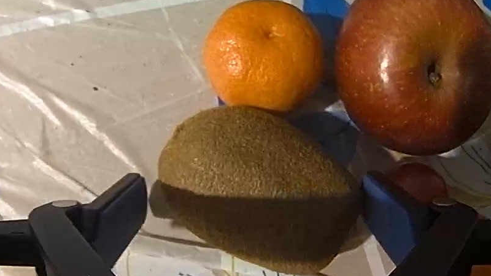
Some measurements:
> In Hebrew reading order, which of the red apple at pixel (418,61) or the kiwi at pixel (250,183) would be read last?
the kiwi
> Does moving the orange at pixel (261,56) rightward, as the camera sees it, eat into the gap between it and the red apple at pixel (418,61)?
yes
